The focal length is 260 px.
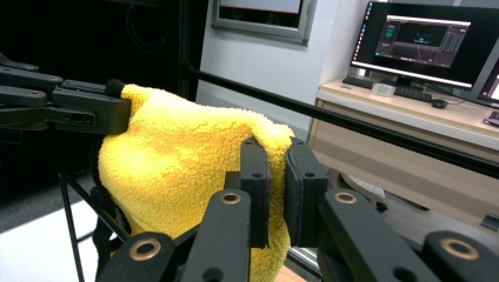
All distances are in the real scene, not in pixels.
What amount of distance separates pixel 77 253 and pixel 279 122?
1318 mm

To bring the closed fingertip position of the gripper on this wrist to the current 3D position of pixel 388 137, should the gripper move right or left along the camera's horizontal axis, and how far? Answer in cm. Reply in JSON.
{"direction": "right", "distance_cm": 46.4}

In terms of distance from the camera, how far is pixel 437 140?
1.035 metres

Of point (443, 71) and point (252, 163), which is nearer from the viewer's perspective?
point (252, 163)

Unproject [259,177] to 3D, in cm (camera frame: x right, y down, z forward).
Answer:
(0.3, 1.1, 7.8)

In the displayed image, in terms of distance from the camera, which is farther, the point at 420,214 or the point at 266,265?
the point at 420,214

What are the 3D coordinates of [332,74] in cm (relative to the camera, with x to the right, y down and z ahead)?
(45.2, -35.9, 138.3)

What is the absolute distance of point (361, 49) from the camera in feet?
4.932

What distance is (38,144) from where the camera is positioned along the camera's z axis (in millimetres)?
1280

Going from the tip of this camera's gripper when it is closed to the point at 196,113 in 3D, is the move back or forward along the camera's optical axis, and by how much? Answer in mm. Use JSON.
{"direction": "forward", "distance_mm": 41}

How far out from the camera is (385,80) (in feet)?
5.052

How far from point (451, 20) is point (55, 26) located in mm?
1785

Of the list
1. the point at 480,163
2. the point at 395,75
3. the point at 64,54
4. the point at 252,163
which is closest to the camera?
the point at 252,163

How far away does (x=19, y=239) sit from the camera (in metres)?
0.429

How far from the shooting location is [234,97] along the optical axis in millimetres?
1639

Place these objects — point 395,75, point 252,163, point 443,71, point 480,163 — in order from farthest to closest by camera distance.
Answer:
point 395,75 → point 443,71 → point 480,163 → point 252,163

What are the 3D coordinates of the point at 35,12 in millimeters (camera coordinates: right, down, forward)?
(-827, -500, 988)

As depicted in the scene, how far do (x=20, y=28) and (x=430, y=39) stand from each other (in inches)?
71.81

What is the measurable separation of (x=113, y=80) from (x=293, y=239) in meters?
0.144

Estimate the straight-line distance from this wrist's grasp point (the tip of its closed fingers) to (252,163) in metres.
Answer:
0.026

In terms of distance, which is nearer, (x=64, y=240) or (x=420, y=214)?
(x=64, y=240)

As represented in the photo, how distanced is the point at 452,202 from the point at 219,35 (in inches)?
57.63

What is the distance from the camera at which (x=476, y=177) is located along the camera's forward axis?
1014 millimetres

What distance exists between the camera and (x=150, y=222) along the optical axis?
0.506 feet

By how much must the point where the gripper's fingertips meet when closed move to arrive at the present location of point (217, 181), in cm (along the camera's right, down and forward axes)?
(-2.5, 1.4, 1.7)

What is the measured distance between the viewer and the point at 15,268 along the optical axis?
0.384m

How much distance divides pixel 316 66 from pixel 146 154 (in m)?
1.222
